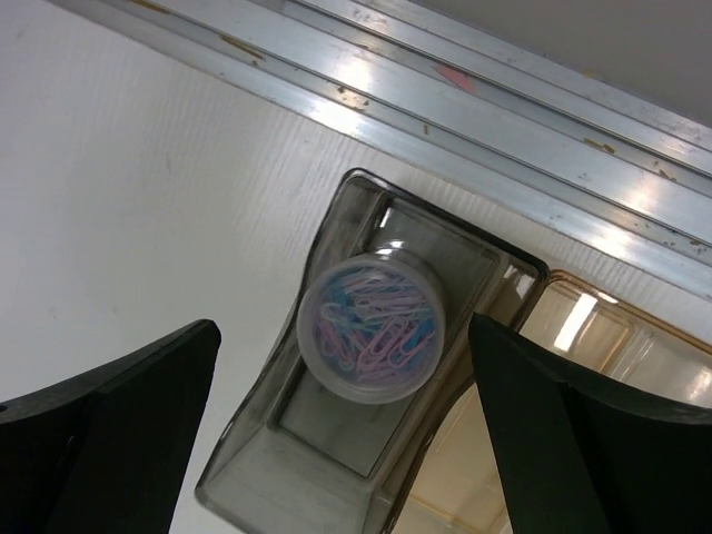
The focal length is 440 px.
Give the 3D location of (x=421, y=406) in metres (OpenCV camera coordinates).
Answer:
(0.033, 0.072, 0.233)

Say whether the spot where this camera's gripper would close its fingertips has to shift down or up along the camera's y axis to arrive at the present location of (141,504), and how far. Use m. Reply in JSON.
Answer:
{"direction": "down", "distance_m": 0.033}

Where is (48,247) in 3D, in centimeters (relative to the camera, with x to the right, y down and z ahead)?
(-17.9, -1.3, 25.1)

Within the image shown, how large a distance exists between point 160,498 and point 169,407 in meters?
0.022

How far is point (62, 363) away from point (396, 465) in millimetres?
208

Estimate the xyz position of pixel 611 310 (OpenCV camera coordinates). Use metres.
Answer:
(0.124, 0.020, 0.214)

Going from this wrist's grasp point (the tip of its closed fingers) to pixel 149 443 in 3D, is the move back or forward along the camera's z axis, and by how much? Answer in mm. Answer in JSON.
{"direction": "back", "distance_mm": 48}

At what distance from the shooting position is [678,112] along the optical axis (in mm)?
215

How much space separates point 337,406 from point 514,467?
5.66 inches

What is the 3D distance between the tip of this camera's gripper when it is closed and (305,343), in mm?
36

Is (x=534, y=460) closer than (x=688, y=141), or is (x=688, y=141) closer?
(x=534, y=460)

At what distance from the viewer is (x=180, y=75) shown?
0.735 feet

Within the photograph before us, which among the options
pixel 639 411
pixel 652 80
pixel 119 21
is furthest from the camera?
pixel 119 21

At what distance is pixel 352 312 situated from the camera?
17.9 cm

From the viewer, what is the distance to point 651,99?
21.6 centimetres

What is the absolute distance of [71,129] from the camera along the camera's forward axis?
23.7 centimetres

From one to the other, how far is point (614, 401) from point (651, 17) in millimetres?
219

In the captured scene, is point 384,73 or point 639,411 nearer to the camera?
point 639,411

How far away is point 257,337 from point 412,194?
114 mm

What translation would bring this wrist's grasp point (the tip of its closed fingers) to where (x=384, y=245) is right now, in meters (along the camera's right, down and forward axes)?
(0.018, -0.032, 0.075)

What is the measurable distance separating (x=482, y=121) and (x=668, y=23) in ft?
0.313

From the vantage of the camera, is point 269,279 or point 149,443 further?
point 269,279

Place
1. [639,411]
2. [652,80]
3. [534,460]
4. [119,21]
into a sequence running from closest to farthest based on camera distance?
[639,411] → [534,460] → [652,80] → [119,21]

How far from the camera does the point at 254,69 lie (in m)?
0.238

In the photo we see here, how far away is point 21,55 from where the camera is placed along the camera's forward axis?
234 millimetres

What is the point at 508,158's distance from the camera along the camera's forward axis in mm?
228

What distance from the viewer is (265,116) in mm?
222
